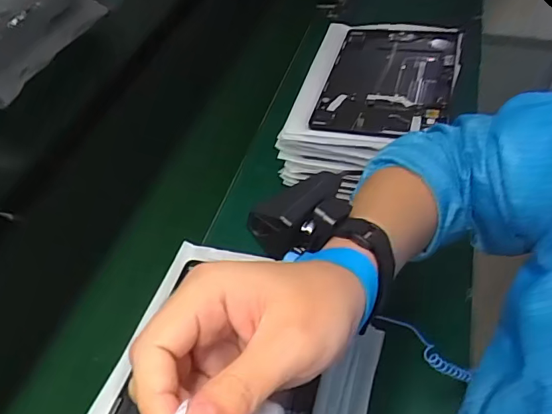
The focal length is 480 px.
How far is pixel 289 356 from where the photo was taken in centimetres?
19.7

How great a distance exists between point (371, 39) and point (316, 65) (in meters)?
0.11

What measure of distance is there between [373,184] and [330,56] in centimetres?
43.5

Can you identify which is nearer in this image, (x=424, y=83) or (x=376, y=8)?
(x=424, y=83)

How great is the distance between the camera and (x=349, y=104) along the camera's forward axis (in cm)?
65.1

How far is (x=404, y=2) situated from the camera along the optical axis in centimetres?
111.9

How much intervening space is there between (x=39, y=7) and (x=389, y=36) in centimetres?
76.9

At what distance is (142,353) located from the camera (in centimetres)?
18.7

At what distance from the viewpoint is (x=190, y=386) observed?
0.716 ft

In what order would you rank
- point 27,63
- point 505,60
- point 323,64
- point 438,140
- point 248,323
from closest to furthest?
1. point 248,323
2. point 438,140
3. point 323,64
4. point 27,63
5. point 505,60

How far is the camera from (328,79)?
68.7 centimetres

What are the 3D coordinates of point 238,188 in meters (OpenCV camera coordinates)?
(-0.056, -0.028, 0.715)

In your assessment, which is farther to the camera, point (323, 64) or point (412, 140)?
point (323, 64)

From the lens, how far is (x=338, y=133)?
0.60 metres

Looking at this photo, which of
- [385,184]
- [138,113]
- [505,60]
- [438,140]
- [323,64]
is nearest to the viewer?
[385,184]

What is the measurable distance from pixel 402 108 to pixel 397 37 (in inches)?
7.46

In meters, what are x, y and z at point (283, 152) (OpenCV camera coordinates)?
(0.011, -0.076, 0.660)

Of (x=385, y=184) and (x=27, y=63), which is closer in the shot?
(x=385, y=184)

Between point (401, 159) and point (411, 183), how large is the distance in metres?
0.03

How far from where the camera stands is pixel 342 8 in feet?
3.58

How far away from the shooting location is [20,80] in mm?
993

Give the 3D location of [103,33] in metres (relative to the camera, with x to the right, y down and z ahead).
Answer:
(-0.471, -0.473, 1.303)

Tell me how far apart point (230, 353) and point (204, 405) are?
42 millimetres
